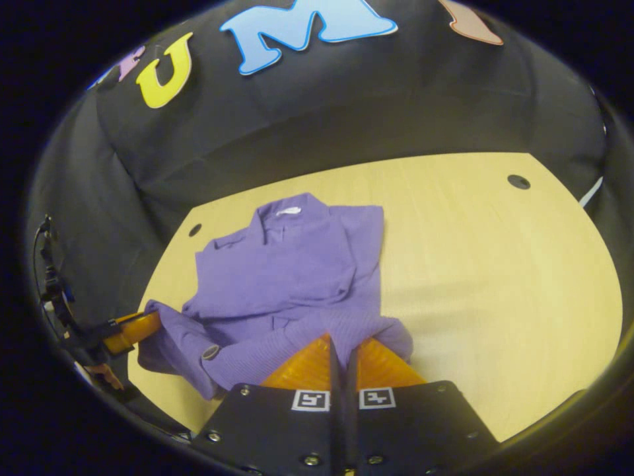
### In this photo, does the spot at pixel column 247, row 140 lie less than 0.22 m from the point the shot was taken from? (yes/no)
No.

### Would the spot at pixel column 441, row 177 be more than 0.2 m from the camera in this shot? (yes/no)
Yes.

### What's the 3D distance the spot at pixel column 282, row 225 to the spot at pixel column 430, row 119, in meters? Leave out the unit.
0.417

